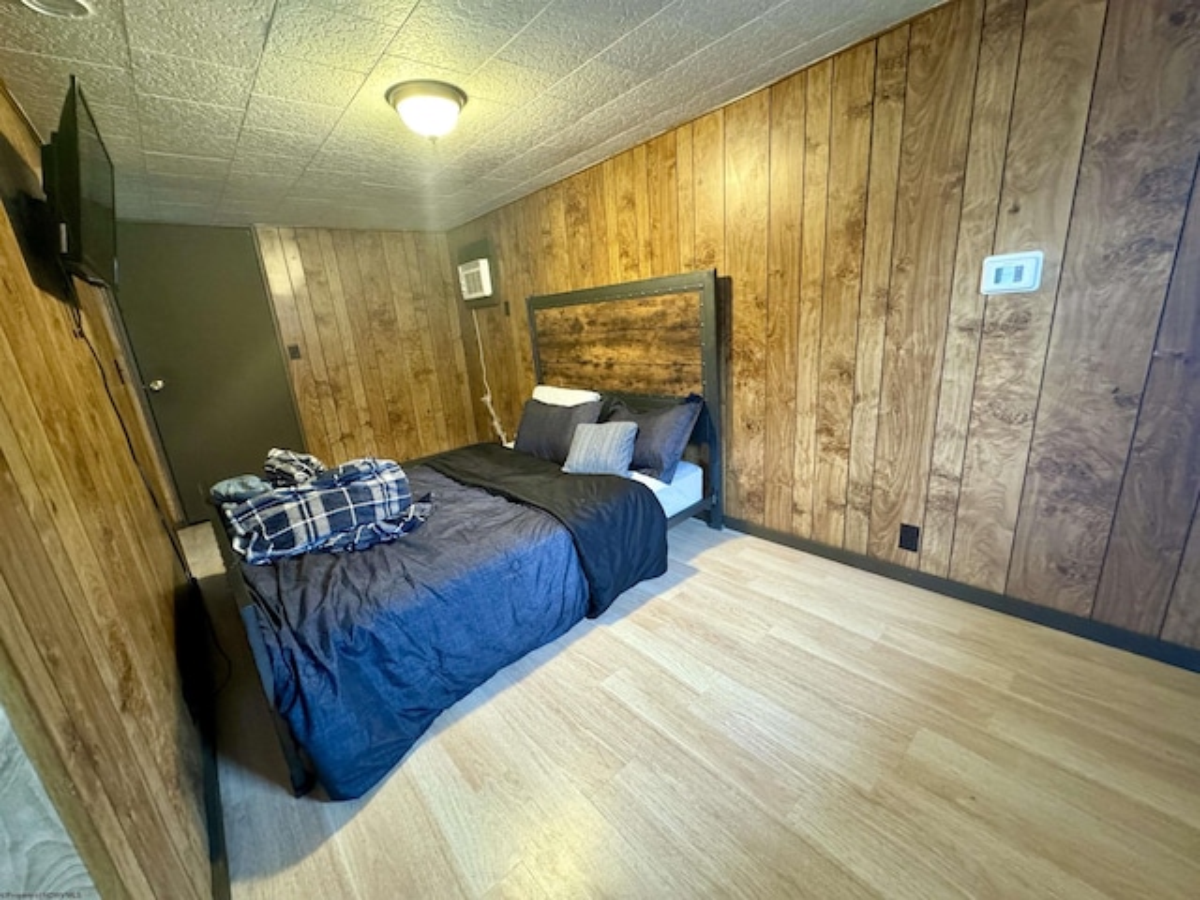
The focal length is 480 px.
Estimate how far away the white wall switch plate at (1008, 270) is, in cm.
168.8
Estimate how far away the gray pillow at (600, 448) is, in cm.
255.1
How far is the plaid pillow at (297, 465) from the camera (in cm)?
240.4
